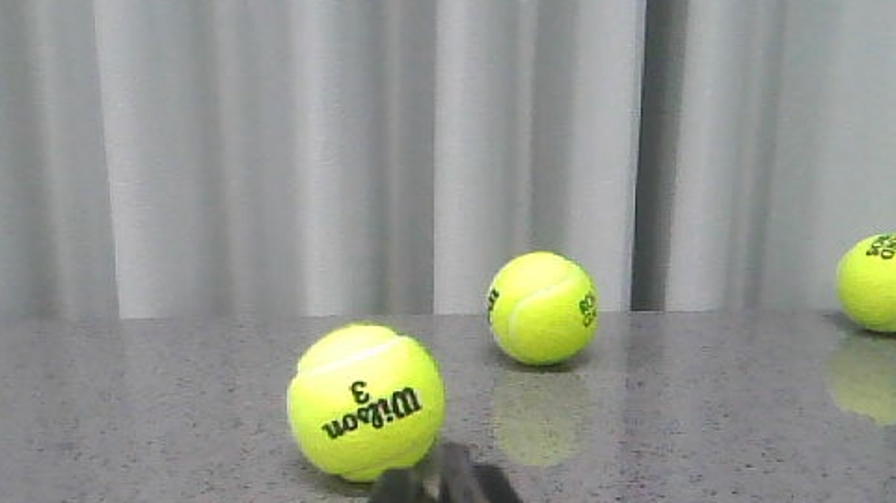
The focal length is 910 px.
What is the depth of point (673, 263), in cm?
68.2
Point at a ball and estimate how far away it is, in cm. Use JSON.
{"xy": [366, 401], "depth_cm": 37.1}
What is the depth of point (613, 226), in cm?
66.4
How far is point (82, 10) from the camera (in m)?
0.635
